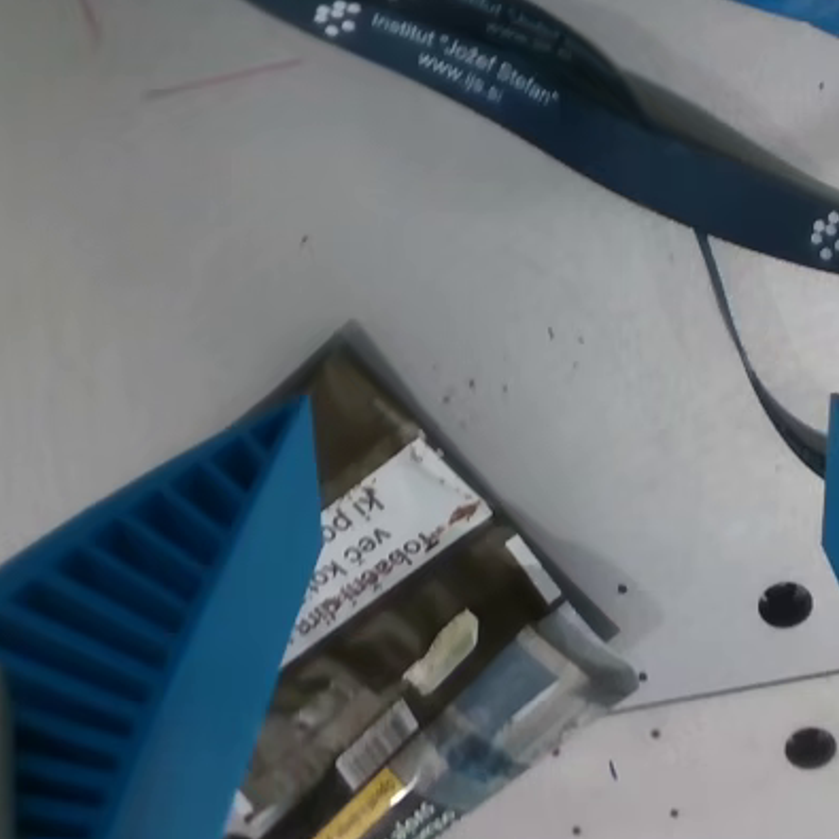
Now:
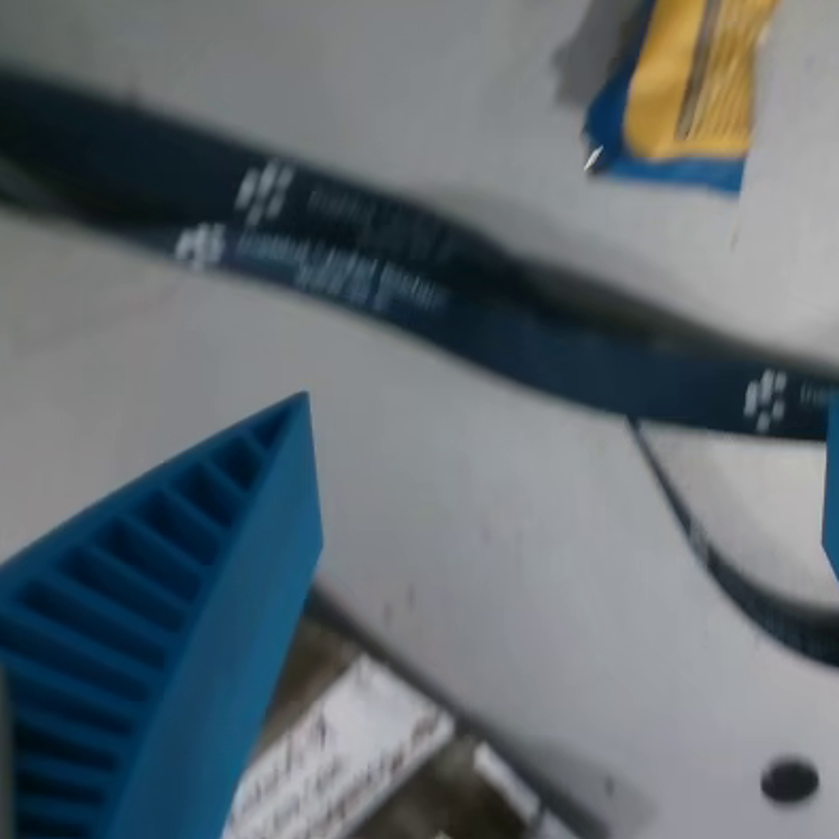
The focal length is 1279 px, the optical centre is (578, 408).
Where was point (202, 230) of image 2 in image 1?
[340, 4]
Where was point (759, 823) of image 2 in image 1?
[752, 642]
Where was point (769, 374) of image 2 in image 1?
[835, 215]
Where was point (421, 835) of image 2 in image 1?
[448, 611]
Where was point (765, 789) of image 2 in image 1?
[762, 612]
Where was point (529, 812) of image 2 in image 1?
[551, 598]
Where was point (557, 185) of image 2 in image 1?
[670, 9]
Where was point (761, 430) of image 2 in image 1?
[822, 260]
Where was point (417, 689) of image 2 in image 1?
[461, 478]
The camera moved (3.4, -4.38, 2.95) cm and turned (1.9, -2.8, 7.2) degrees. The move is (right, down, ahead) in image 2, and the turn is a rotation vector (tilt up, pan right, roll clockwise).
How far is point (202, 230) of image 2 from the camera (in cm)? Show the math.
Match in image 1: (340, 4)
Lens distortion: small
Corrected for the turn = (340, 4) rotated by (-1.9, 2.8, -7.2) degrees = (361, 82)
Parallax in x = 361 − 202 = 159 px
Pixels from centre = 361 − 578 = -217 px
Depth = (focal length × move right − pixels from centre × move ahead) ÷ parallax = (1279 × 3.4 − (-217) × 2.95) ÷ 159 = (4348.6 − (-640.15)) ÷ 159 = 4988.75 ÷ 159 = 31.4 cm
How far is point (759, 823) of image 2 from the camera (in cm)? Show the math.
Match in image 1: (752, 642)
Lens distortion: small
Corrected for the turn = (752, 642) rotated by (-1.9, 2.8, -7.2) degrees = (848, 660)
Parallax in y = 660 − 823 = -163 px
Pixels from centre = 660 − 408 = 252 px
Depth = (focal length × move down − pixels from centre × move ahead) ÷ parallax = (1279 × (-4.38) − 252 × 2.95) ÷ (-163) = (-5602.02 − 743.4) ÷ (-163) = -6345.42 ÷ (-163) = 38.9 cm
